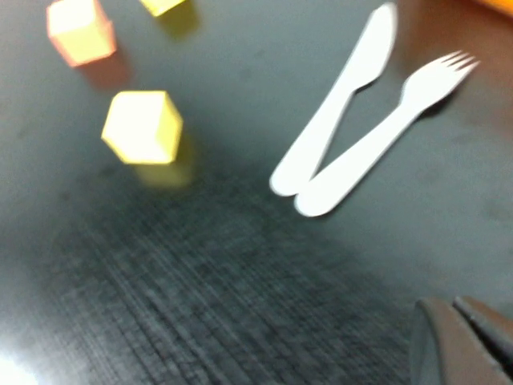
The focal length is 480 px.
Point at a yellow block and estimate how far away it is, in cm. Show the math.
Location: (143, 124)
Endpoints: (104, 127), (181, 127)
Size in the image = 181 - 104 = 77 px
Physical size ≈ 5.5 cm
Distance = focal length * physical size / size in the image = 480 * 5.5 / 77 = 34.3 cm
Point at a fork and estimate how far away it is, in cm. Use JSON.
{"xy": [437, 79], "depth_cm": 33.2}
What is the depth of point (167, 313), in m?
0.29
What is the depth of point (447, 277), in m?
0.28
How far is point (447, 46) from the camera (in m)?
0.35
